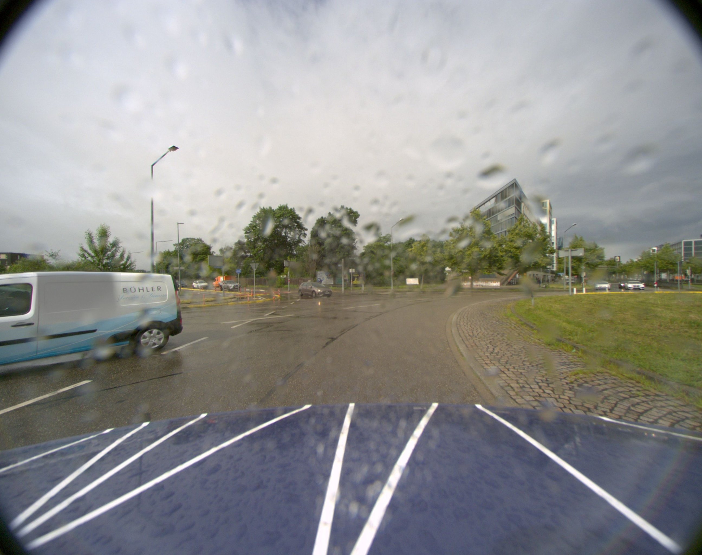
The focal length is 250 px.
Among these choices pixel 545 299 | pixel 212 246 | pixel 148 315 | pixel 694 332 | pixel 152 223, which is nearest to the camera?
pixel 148 315

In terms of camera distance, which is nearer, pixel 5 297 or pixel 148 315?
pixel 5 297

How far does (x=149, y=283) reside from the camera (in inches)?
221

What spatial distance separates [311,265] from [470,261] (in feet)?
89.3

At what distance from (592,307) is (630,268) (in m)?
102

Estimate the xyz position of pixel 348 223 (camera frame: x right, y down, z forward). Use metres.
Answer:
(-0.61, -10.37, 45.53)

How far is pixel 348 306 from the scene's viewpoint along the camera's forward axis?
15.1m

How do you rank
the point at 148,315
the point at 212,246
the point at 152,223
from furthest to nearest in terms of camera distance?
the point at 212,246 → the point at 152,223 → the point at 148,315

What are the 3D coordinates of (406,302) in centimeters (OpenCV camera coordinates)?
(364, 152, 1671)

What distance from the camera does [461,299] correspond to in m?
19.0

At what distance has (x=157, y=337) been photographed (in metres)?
5.60

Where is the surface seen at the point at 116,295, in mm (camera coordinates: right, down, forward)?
(-4914, 316, 5143)

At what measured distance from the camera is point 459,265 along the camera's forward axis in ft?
130

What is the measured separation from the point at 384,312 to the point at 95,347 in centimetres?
979

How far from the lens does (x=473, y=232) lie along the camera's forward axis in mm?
39524

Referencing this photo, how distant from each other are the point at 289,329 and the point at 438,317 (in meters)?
5.97

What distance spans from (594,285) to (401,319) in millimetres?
58048

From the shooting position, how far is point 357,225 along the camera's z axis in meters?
46.8

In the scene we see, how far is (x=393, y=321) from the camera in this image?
9550 mm

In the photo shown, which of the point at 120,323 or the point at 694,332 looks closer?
the point at 120,323

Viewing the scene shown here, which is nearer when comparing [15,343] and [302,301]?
[15,343]

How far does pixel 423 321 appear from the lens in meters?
9.40

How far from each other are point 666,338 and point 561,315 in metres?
3.32
